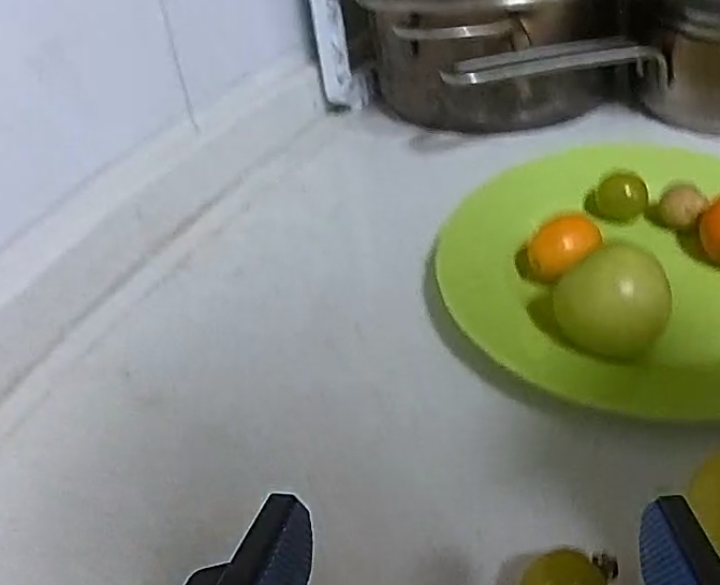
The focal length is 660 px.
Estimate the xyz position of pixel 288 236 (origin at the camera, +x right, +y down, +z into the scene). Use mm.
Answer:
(-45, -34, 406)

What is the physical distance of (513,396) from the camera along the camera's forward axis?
27.2 cm

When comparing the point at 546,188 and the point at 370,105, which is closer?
the point at 546,188

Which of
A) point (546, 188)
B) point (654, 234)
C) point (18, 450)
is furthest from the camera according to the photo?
point (546, 188)

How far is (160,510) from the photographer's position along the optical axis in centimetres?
25.9

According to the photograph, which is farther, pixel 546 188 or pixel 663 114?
pixel 663 114

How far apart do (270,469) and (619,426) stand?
0.144 m

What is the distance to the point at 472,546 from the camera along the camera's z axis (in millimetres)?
220

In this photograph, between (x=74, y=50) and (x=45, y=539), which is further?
(x=74, y=50)

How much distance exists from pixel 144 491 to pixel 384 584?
11.7 centimetres

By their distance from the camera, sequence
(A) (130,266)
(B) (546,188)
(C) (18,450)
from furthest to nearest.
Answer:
(A) (130,266), (B) (546,188), (C) (18,450)

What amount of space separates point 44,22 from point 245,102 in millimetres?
179

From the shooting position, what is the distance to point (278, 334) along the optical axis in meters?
0.334

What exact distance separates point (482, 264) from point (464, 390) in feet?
0.241

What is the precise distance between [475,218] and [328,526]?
0.615ft

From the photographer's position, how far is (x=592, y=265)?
0.251 m

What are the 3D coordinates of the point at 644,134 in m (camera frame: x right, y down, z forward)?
(0.204, -0.119, 0.443)

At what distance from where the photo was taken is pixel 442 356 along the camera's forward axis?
0.299m

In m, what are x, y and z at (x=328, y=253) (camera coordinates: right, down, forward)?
(-0.018, -0.022, 0.382)

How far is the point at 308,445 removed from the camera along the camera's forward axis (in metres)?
0.272

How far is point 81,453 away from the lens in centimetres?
29.2

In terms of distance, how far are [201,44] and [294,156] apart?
4.48 inches

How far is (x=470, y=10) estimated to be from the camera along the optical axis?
0.398 m
